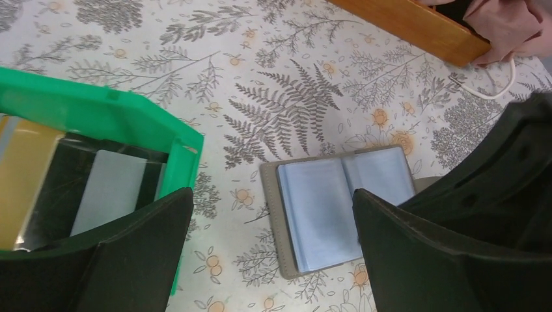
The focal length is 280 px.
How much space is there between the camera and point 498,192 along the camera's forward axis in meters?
0.125

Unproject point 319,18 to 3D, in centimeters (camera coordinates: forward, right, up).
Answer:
(34.0, 5.2, 17.2)

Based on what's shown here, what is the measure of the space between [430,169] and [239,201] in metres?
0.221

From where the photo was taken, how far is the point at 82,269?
0.066m

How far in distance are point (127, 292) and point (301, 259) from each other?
171 mm

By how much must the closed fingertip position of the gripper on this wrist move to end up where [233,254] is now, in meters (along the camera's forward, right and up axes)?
(0.086, -0.035, -0.062)

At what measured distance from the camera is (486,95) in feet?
1.253

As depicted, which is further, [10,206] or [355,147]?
[355,147]

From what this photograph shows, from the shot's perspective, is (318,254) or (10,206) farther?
(318,254)

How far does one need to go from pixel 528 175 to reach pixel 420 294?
0.076 meters

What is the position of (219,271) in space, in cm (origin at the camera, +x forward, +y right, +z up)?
(22.9, -4.7, -9.2)

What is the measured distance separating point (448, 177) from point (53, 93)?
237 mm

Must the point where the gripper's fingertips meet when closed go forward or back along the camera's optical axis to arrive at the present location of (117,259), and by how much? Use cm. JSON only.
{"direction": "back", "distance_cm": 7.0}

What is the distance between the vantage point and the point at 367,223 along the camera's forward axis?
0.421ft

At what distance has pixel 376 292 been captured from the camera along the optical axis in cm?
11.8

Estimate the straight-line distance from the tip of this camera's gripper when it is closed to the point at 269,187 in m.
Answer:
0.107

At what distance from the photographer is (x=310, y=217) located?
0.247 meters

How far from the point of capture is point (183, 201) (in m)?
0.136

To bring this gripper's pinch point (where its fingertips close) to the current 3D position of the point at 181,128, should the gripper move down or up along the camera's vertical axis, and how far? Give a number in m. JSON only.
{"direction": "up", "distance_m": 0.041}

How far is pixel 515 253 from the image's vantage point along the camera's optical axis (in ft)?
0.227

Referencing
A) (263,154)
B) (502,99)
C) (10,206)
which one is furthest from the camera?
(502,99)

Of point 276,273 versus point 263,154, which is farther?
point 263,154

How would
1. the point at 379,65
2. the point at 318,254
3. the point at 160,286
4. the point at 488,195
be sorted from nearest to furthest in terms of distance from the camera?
the point at 160,286
the point at 488,195
the point at 318,254
the point at 379,65

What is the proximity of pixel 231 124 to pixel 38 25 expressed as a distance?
0.191 metres

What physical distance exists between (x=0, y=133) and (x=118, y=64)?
10.9 cm

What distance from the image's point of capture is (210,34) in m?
0.292

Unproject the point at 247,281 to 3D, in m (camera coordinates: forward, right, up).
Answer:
(0.232, -0.025, -0.103)
